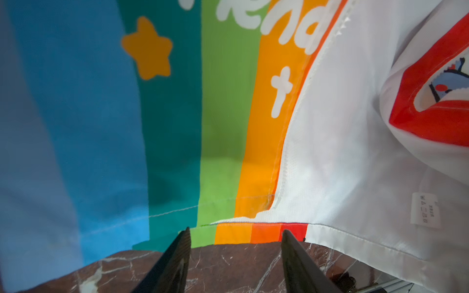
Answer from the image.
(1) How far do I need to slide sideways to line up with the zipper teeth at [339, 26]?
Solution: Right 7.9 centimetres.
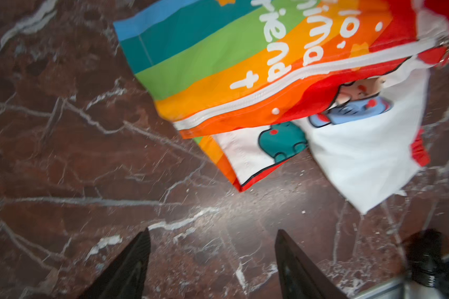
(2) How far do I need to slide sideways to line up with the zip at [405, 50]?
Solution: Right 21.3 centimetres.
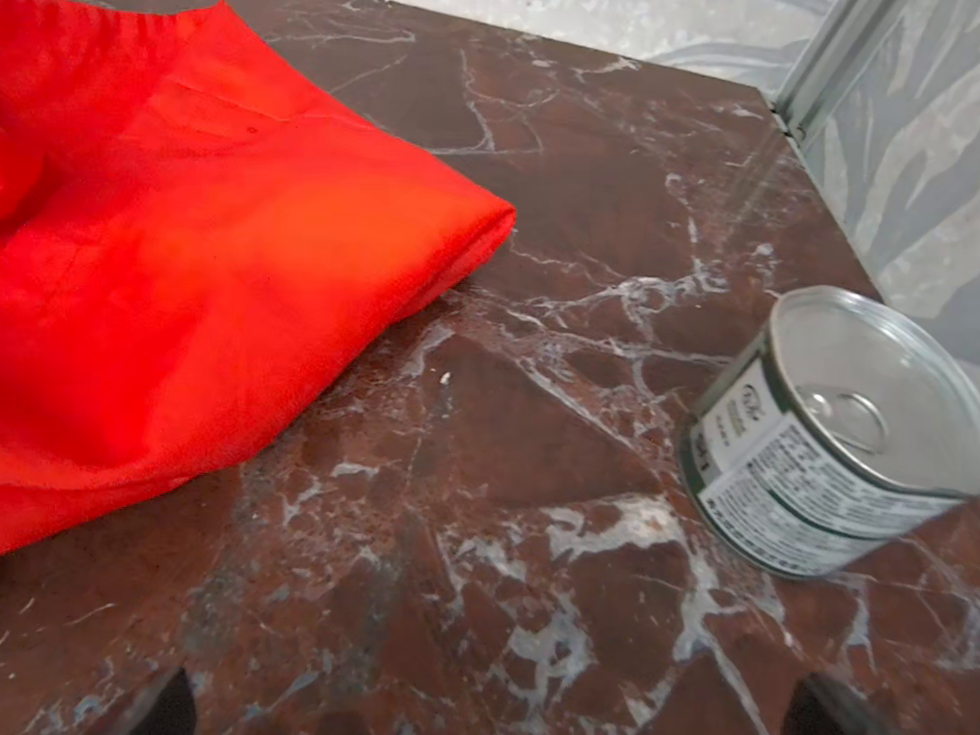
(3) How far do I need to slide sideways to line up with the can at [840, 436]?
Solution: Right 10.4 centimetres.
